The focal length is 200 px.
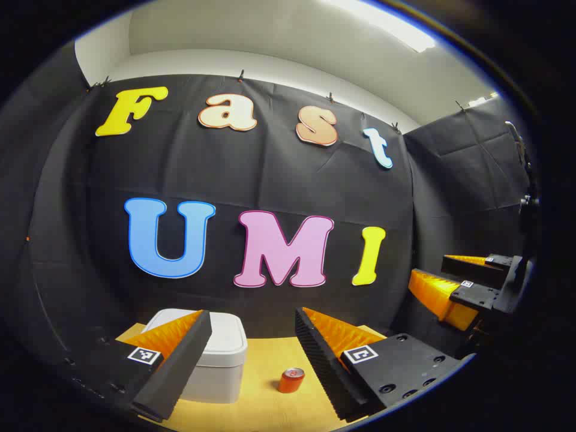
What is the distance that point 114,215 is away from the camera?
0.46 m

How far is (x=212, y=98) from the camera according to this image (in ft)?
2.05

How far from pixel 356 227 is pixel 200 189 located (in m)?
0.63

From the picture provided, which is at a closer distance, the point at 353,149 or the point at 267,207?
the point at 267,207

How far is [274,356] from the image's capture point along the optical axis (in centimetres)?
54.9

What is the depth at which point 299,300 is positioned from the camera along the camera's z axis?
2.302ft

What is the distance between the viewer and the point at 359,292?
2.631ft

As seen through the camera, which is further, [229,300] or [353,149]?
[353,149]

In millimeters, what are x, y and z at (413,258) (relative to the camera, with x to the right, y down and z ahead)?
(721, 258, 896)

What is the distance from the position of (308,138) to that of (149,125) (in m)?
0.64

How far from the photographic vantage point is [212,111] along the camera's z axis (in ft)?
2.03

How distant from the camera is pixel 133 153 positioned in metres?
0.49

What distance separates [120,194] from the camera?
1.545 ft

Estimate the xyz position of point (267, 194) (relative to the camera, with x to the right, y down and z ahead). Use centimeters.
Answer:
(-7.2, -8.8, 67.2)

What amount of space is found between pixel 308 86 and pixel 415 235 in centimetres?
109.3

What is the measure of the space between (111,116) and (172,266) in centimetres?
76.6
